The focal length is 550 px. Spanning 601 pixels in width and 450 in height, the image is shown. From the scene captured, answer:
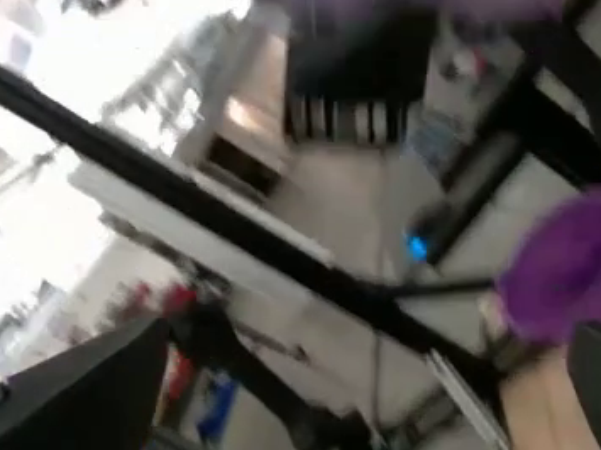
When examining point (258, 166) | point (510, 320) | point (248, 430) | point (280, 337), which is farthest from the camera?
point (258, 166)

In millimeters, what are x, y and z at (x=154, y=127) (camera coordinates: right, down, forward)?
(-1286, -857, 4977)

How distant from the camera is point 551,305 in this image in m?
0.600

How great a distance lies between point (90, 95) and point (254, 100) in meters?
1.524

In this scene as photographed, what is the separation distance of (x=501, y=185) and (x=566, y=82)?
17.05 inches

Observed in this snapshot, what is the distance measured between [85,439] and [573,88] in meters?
0.598

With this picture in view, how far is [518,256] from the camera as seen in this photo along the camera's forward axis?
0.618 m

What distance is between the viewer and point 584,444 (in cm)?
55.8

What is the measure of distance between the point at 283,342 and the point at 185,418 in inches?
52.60

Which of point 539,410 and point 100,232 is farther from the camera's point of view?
point 100,232

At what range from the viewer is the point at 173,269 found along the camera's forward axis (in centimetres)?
514.6

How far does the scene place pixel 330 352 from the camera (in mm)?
3828

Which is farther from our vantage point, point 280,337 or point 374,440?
point 280,337

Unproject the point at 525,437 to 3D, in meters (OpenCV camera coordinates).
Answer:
(0.270, 0.255, 0.640)

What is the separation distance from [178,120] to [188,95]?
0.817 ft

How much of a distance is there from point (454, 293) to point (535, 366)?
152mm

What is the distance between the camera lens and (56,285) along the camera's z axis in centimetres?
492.4

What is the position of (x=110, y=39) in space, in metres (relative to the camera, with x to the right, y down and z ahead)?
(-1.505, -1.470, 4.494)

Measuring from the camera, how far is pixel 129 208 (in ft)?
14.202

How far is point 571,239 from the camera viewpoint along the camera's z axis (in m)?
0.604

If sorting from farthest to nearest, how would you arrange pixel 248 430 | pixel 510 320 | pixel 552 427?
pixel 248 430 > pixel 552 427 > pixel 510 320

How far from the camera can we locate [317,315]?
4558mm

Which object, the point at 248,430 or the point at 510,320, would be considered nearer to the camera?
the point at 510,320
